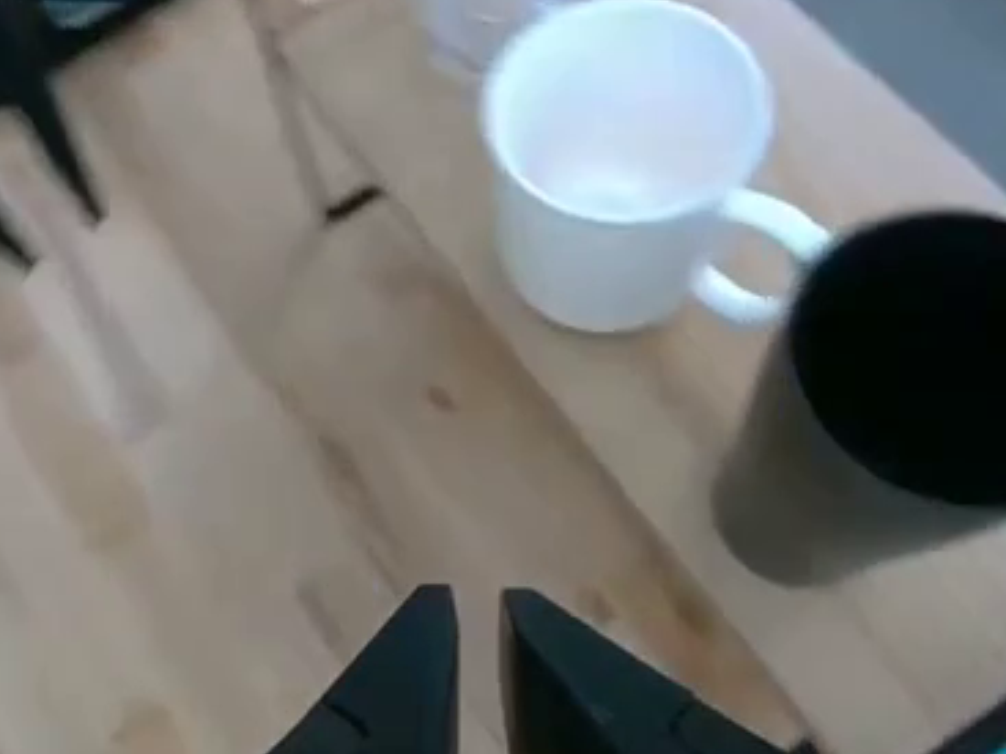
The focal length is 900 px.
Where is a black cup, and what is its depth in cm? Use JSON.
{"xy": [949, 393], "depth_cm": 25.1}
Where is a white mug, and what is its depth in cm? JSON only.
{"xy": [626, 116], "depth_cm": 32.1}
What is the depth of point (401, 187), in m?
0.39
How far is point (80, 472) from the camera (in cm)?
52.6
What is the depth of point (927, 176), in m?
0.35
